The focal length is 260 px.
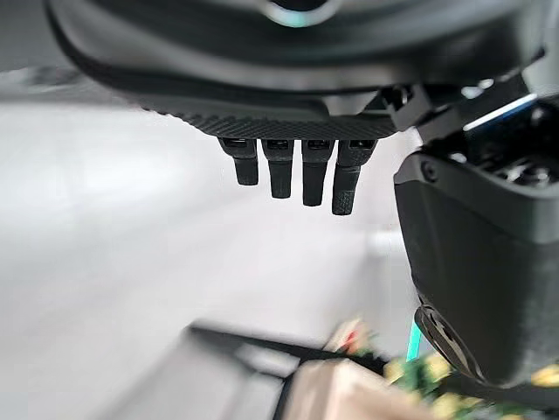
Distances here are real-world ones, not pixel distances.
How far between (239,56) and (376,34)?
0.023 metres

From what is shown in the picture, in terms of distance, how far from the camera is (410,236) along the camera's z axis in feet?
0.261

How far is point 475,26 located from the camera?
40 mm

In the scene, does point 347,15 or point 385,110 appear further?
point 385,110

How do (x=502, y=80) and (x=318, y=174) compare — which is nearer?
(x=502, y=80)

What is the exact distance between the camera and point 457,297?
0.071 m

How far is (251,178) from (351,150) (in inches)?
2.82

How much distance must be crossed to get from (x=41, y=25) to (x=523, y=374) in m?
0.323

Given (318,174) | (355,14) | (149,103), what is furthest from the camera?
(318,174)

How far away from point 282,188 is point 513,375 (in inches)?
5.71

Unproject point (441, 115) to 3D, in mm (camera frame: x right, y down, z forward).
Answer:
(31, -22, 56)

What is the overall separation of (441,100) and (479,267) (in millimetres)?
38

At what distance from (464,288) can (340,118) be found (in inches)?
2.16

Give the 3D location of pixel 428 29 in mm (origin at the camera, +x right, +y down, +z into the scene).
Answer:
(21, -29, 41)

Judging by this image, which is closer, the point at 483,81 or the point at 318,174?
the point at 483,81

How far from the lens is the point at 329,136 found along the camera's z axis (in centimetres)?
8.5

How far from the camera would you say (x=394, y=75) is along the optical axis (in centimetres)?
4.9

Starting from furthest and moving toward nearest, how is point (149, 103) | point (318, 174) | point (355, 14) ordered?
point (318, 174) > point (149, 103) > point (355, 14)

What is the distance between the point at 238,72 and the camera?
1.99 inches

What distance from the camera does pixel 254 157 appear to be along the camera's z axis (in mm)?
149

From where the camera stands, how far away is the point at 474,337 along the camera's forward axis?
72 millimetres

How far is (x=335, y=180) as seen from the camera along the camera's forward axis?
0.154 meters

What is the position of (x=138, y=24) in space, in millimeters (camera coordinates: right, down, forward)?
(-26, -32, 43)
